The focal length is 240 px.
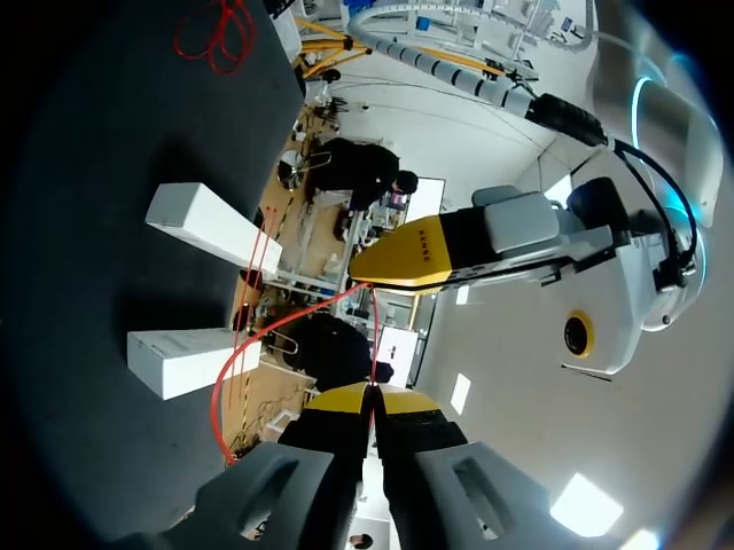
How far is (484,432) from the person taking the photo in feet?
7.38

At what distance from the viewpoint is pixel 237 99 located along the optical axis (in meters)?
0.31

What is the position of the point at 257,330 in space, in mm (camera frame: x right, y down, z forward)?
(-964, 419, 1827)

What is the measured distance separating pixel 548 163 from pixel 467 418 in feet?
11.55

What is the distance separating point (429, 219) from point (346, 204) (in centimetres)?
434.1

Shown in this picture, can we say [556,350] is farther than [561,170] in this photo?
No

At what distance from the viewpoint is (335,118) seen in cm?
246.4

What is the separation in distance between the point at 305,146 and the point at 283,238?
3.173ft

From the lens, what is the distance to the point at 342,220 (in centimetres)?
405.3

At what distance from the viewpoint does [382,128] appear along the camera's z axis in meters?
2.69

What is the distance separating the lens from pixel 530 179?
249.0 cm

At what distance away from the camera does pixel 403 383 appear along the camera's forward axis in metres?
2.14

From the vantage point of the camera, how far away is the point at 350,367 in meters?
1.63

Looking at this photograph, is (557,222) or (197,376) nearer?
(557,222)

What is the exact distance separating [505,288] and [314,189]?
108.68 inches

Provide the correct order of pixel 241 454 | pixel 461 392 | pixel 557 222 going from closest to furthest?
pixel 557 222, pixel 241 454, pixel 461 392

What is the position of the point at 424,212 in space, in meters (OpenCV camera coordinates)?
(0.541, -0.709, 2.419)

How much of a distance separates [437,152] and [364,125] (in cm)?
107.1

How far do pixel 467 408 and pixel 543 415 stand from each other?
1.70m

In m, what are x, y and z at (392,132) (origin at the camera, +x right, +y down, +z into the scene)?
(0.257, -1.931, 2.724)

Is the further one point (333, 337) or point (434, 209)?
point (434, 209)

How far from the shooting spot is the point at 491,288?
341.1 centimetres

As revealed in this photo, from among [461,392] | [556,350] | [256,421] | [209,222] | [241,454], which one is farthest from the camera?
[461,392]
